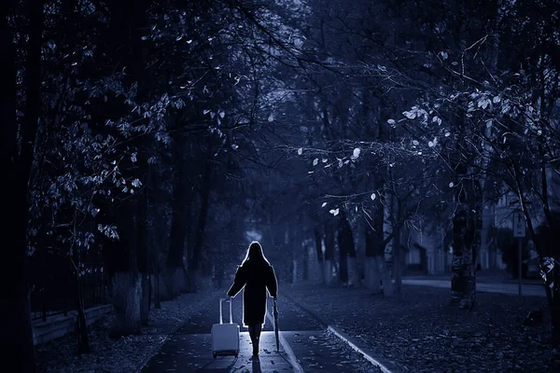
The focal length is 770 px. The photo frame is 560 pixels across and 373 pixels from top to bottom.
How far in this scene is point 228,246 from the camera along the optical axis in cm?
6041

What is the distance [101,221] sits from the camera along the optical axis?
20.4 meters

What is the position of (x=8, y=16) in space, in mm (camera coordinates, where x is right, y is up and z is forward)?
(-3866, 2429, 10992)

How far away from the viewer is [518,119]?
1447 centimetres

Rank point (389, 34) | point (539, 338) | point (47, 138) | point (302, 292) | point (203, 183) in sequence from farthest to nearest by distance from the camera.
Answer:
1. point (302, 292)
2. point (203, 183)
3. point (389, 34)
4. point (539, 338)
5. point (47, 138)

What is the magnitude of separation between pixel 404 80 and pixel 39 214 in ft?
24.5

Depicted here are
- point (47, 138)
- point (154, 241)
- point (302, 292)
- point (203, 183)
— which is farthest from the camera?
point (302, 292)

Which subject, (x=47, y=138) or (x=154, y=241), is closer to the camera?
(x=47, y=138)

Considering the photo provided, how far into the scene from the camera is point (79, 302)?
48.3ft

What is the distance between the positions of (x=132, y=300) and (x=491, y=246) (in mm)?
30271

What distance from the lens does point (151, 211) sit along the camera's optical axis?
27.6 meters

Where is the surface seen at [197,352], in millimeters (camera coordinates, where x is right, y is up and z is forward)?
(-1657, -3323, 15461)

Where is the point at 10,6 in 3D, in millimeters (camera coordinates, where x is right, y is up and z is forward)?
(-3496, 2332, 10008)

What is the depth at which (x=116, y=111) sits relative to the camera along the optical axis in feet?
59.5

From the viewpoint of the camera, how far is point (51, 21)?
40.7 ft

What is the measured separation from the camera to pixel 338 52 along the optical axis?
25094mm

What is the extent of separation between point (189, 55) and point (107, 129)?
97.5 inches

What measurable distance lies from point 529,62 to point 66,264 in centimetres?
1314

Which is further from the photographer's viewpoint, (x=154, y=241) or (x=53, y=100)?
(x=154, y=241)

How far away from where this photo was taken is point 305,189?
1596 inches

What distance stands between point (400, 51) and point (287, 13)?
9218 mm

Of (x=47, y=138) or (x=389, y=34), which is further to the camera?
(x=389, y=34)

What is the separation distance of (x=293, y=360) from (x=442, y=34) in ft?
28.0
